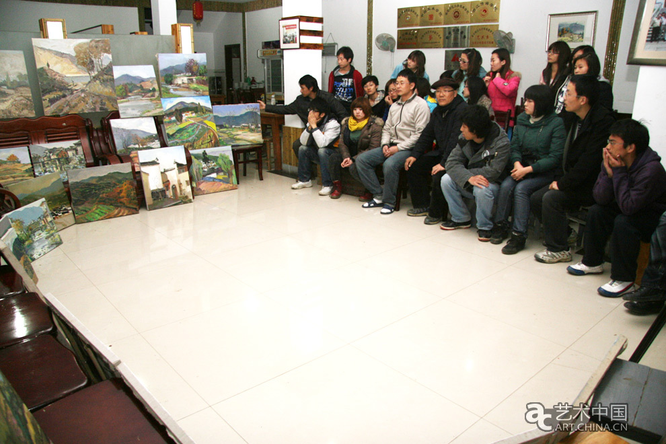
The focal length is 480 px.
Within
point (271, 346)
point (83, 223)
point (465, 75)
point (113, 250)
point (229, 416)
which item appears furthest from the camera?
point (465, 75)

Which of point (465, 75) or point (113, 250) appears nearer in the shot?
point (113, 250)

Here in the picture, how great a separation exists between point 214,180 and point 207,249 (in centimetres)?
186

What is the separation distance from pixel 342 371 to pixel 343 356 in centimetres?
13

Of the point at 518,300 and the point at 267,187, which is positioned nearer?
the point at 518,300

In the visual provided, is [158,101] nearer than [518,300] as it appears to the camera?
No

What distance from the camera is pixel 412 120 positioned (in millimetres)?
4809

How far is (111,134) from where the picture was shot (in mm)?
4996

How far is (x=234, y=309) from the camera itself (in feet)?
9.55

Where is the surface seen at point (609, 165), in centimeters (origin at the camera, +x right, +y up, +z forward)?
(178, 37, 308)

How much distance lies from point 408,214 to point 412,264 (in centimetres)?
131

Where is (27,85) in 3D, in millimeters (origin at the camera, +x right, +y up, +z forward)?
(-2929, 1314, 4586)

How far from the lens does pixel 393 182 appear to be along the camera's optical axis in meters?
4.82

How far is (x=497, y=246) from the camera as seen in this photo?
3.98 m

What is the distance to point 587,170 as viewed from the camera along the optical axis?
11.3 feet

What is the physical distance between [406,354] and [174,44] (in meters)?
4.71

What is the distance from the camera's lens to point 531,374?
230 centimetres

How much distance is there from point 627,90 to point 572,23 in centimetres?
105

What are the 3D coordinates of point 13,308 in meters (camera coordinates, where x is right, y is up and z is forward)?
(-1.35, -0.37, 2.02)

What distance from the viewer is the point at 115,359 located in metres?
1.33

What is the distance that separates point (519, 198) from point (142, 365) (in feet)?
9.77

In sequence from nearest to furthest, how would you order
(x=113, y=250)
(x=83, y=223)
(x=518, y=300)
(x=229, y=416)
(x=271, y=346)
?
1. (x=229, y=416)
2. (x=271, y=346)
3. (x=518, y=300)
4. (x=113, y=250)
5. (x=83, y=223)

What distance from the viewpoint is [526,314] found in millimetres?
2859
